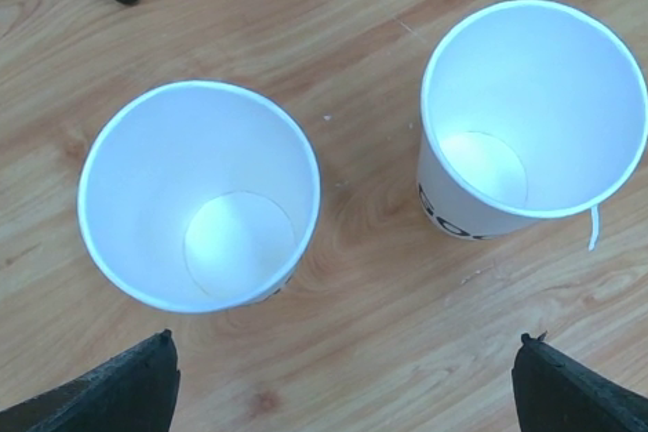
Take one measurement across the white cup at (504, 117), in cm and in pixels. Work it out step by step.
Physical size ≈ 9.1 cm
Opposite edges: (422, 142), (642, 77)
Size in pixels = √((642 − 422)² + (142 − 77)²) = 229 px
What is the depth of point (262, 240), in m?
0.33
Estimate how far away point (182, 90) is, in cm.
22.6
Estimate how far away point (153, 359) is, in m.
0.13
